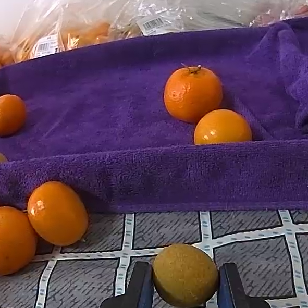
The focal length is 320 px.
Between the big orange at 193,93 and the shallow tray at 126,179, the more distant from the lens is the big orange.
As far as I can tell, the small yellow-brown fruit at 186,277 is 10.8cm from the camera.
